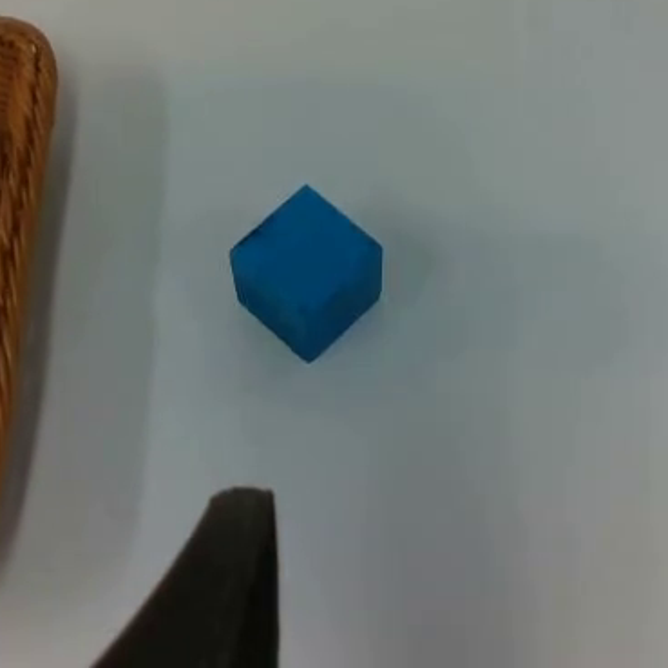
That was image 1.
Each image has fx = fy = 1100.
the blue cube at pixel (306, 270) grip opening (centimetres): 6.6
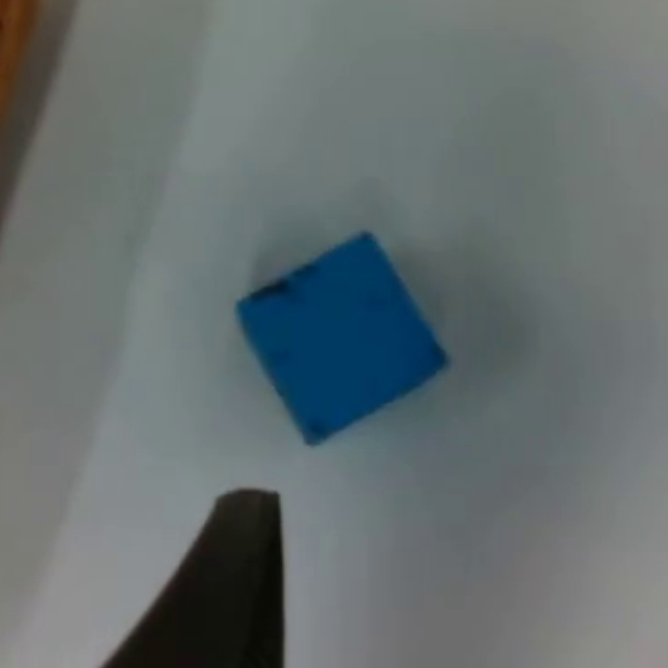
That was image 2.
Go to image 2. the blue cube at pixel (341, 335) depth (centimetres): 34.1
